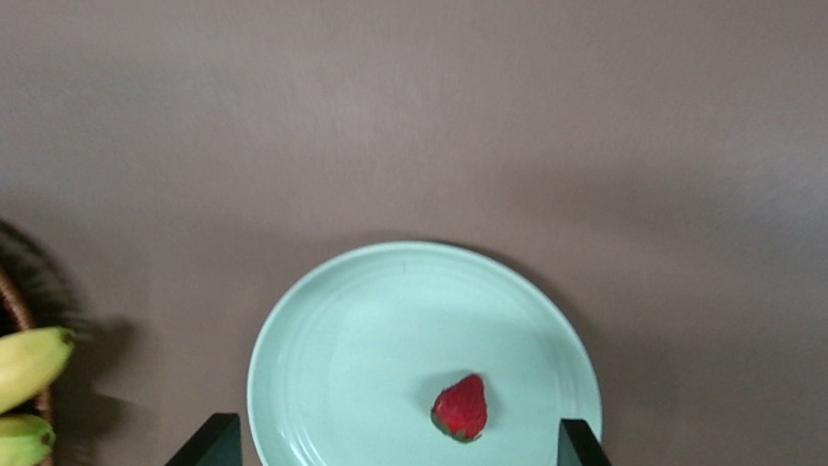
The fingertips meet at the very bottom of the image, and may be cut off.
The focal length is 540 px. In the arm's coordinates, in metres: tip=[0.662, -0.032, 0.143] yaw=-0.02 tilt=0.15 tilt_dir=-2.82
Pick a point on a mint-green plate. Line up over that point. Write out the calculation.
Mint-green plate: at (333, 363)
Spot straight below the gripper: (453, 319)
Gap right in the picture ~ -0.072 m
Gap up in the picture ~ -0.029 m
Picture right, in the arm's axes = (cos(yaw), sin(yaw)) = (cos(-0.02), sin(-0.02)) = (1.000, -0.020)
Picture up, in the arm's axes = (-sin(yaw), cos(yaw)) = (0.020, 1.000)
Move = gap right * picture right + gap up * picture up = -0.072 * (1.000, -0.020) + (-0.029) * (0.020, 1.000) = (-0.073, -0.028) m
New position = tip + move = (0.662, -0.032) + (-0.073, -0.028) = (0.589, -0.060) m
Distance to move = sqrt((-0.073)**2 + (-0.028)**2) = 0.078 m
Lined up before the move (within 0.02 m)? 0.078 >= 0.02, so no
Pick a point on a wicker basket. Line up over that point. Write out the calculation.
Wicker basket: at (28, 322)
Spot straight below the gripper: (453, 319)
Gap right in the picture ~ -0.248 m
Gap up in the picture ~ 0.000 m
Picture right, in the arm's axes = (cos(yaw), sin(yaw)) = (cos(-0.02), sin(-0.02)) = (1.000, -0.020)
Picture up, in the arm's axes = (-sin(yaw), cos(yaw)) = (0.020, 1.000)
Move = gap right * picture right + gap up * picture up = -0.248 * (1.000, -0.020) + 0.000 * (0.020, 1.000) = (-0.248, 0.005) m
New position = tip + move = (0.662, -0.032) + (-0.248, 0.005) = (0.414, -0.027) m
Distance to move = sqrt((-0.248)**2 + 0.005**2) = 0.248 m
Lined up before the move (within 0.02 m)? 0.248 >= 0.02, so no
